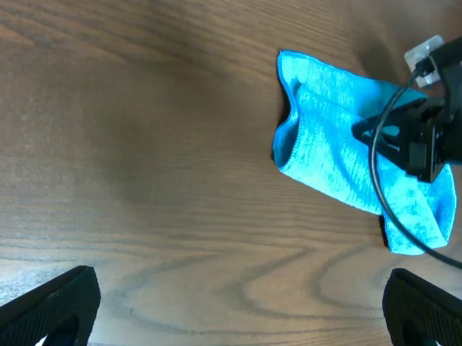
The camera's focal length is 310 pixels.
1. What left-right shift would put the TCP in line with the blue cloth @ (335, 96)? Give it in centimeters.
right 12.1
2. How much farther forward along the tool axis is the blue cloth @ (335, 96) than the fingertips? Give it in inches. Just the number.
12.6
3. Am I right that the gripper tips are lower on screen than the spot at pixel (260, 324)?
no
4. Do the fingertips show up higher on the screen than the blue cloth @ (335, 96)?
no
